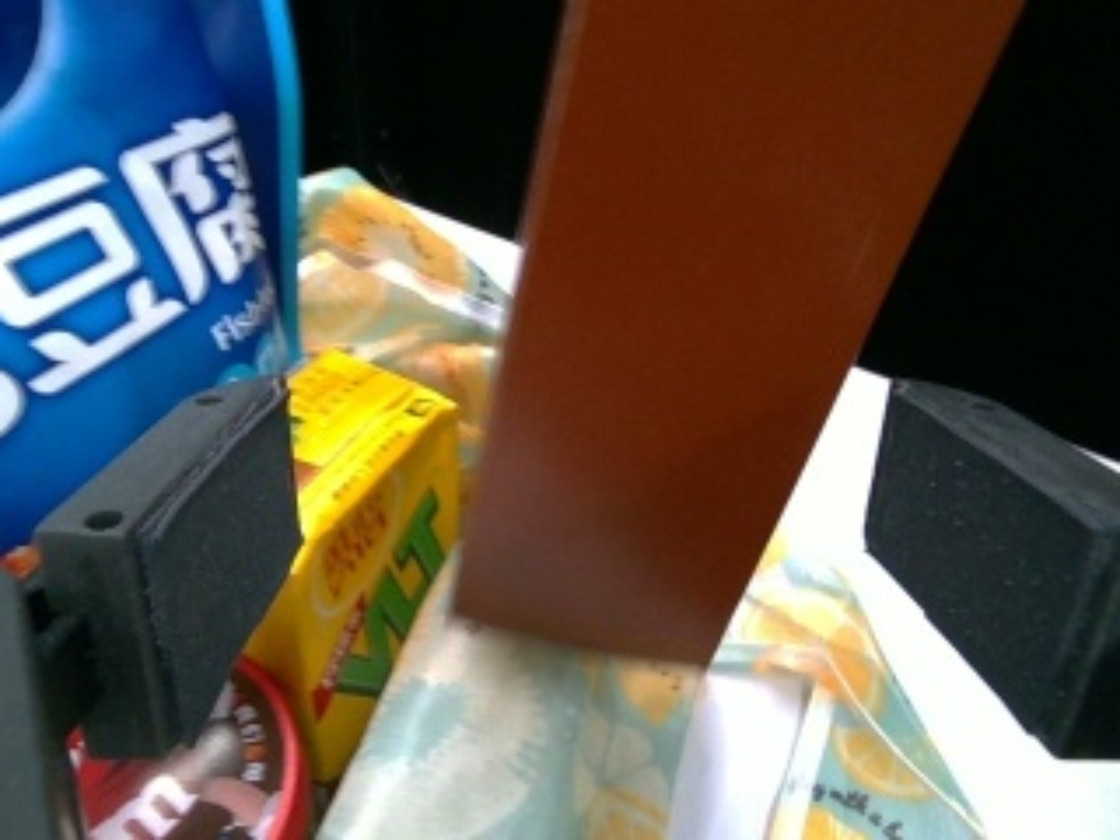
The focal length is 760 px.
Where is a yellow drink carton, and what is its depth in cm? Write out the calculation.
Location: (365, 540)
Edge pixels: (319, 782), (389, 371)
Size in pixels = sqrt((389 - 319)**2 + (782 - 371)**2) = 417 px
Actual size ~ 9.5 cm
Depth = focal length * actual size / size in pixels = 760 * 9.5 / 417 = 17.3 cm
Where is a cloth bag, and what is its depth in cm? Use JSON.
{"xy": [547, 736], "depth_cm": 14.3}
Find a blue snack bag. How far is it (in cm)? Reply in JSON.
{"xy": [5, 264], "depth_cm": 14.0}
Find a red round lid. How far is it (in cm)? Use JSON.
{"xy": [204, 778], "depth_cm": 13.9}
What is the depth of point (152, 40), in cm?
16.1
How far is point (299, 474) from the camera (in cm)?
15.6
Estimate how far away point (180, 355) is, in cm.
17.0
